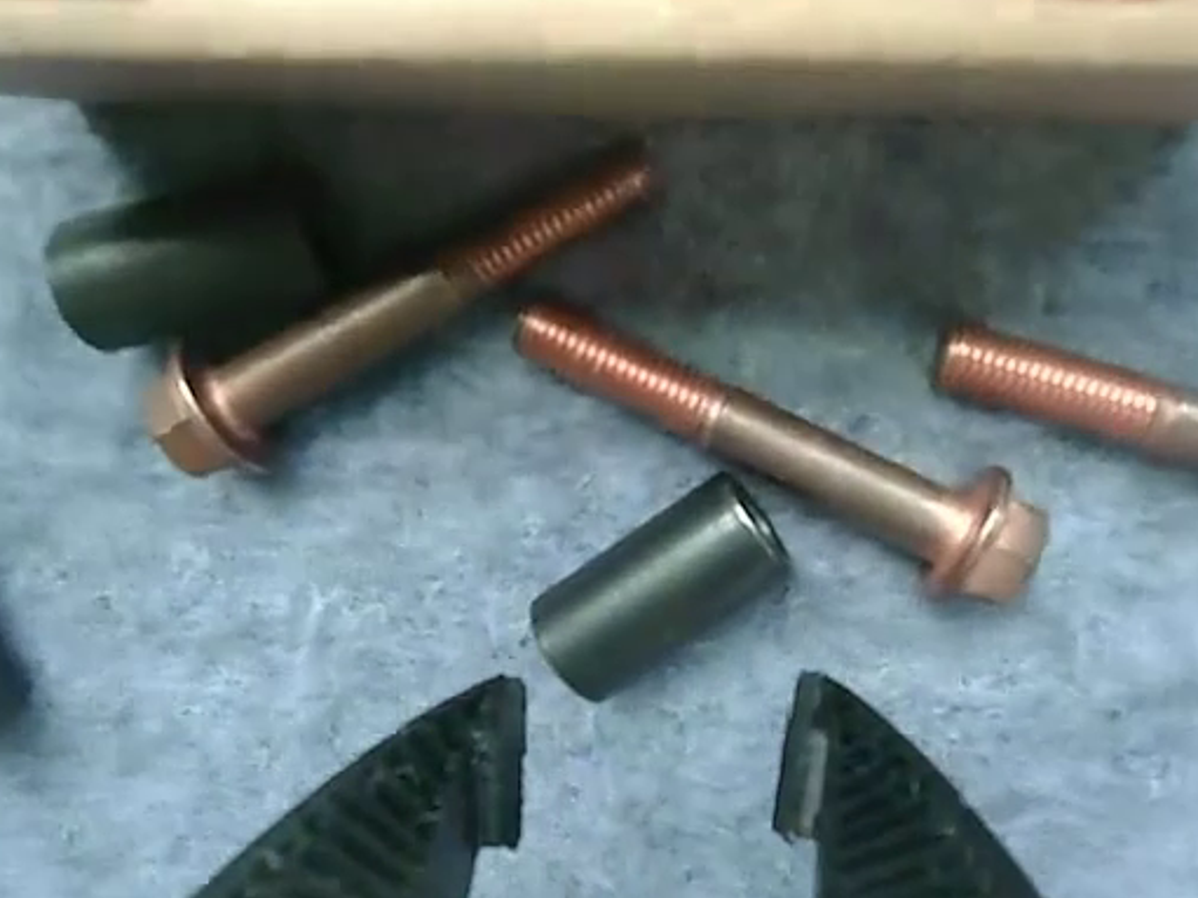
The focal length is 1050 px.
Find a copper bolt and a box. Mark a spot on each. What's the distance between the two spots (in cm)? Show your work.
Copper bolt: at (983, 538), depth ≈ 13.6 cm
Box: at (580, 29), depth ≈ 8.9 cm
Offset in the image plane ≈ 6.7 cm
Depth offset = 13.6 - 8.9 = 4.7 cm
Straight-line distance = sqrt(offset in the image plane^2 + depth offset^2) = sqrt(6.7^2 + 4.7^2) = 8.2 cm
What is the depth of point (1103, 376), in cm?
13.7
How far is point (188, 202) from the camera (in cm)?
13.6
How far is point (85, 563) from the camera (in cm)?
16.5
